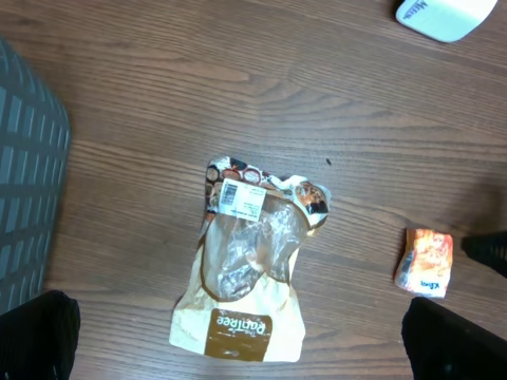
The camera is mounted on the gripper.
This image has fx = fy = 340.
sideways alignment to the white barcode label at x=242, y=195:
0.4 centimetres right
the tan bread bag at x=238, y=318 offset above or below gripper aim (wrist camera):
21.7 centimetres down
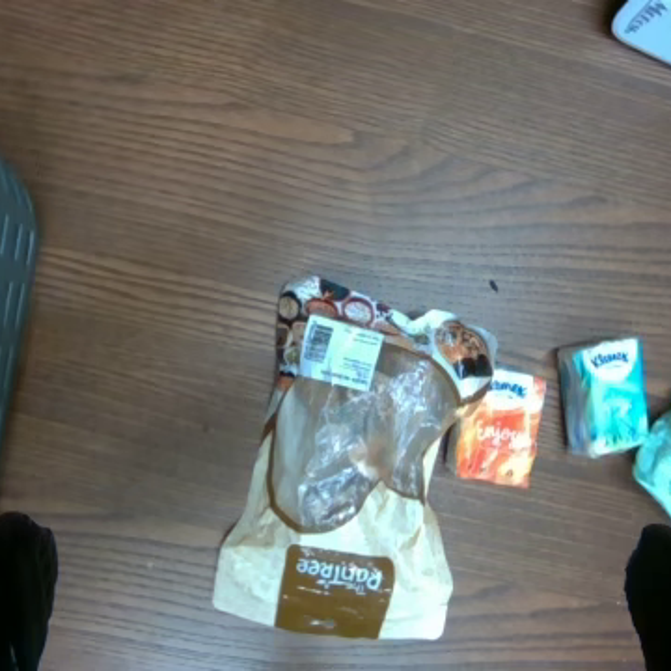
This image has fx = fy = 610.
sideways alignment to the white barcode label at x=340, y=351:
0.2 centimetres right
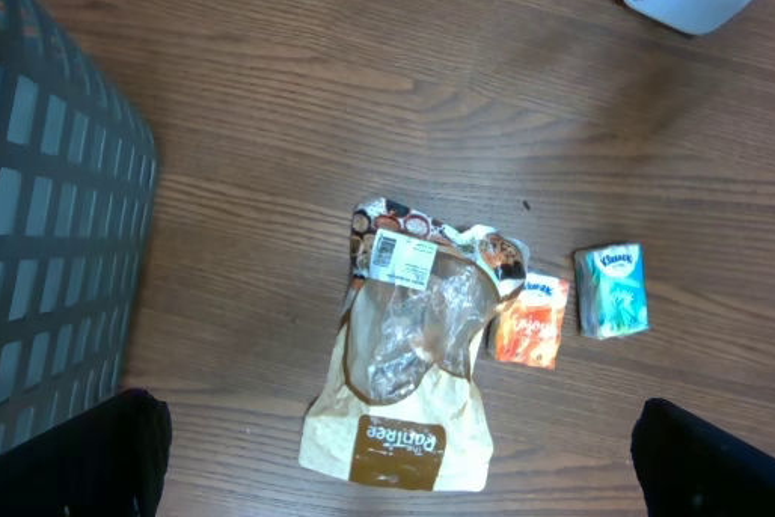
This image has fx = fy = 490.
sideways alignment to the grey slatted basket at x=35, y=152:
15.3 centimetres left
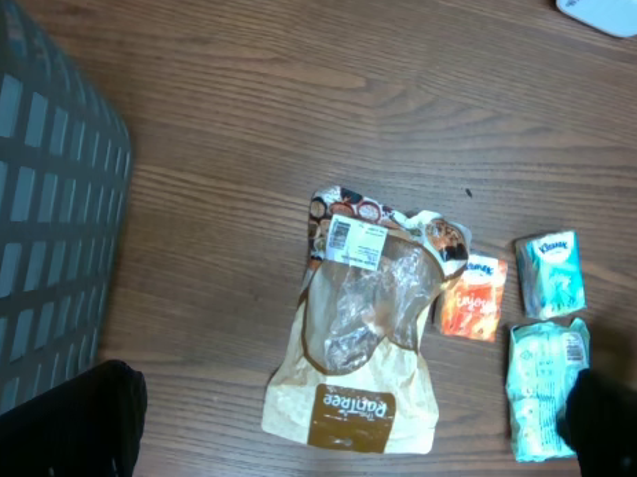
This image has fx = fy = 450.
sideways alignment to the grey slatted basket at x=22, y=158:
15.6 centimetres left
